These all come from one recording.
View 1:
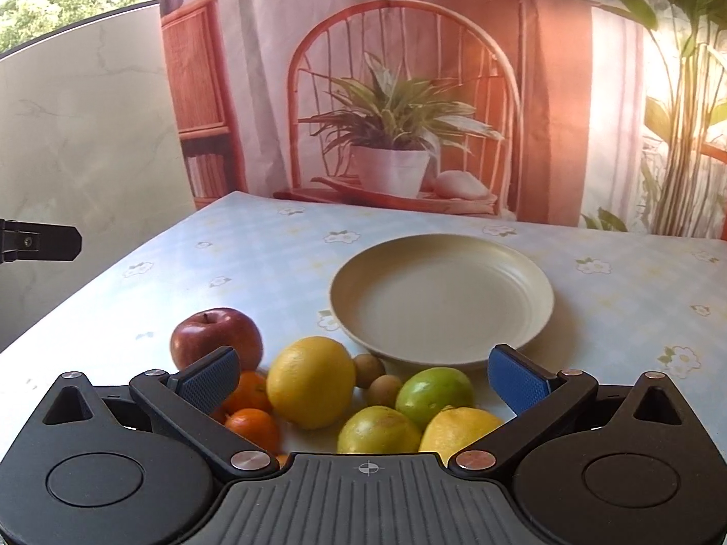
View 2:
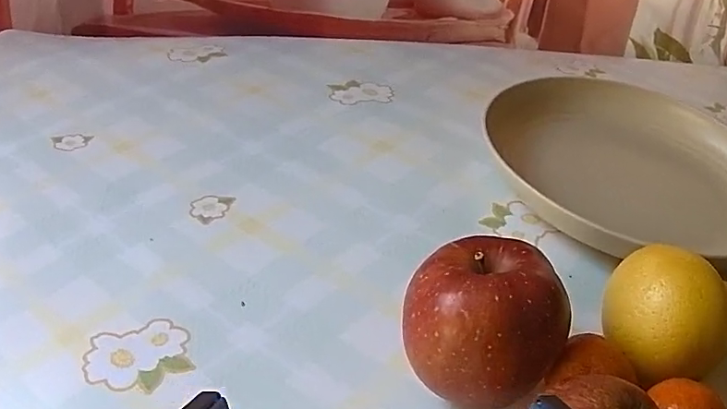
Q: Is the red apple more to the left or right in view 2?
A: right
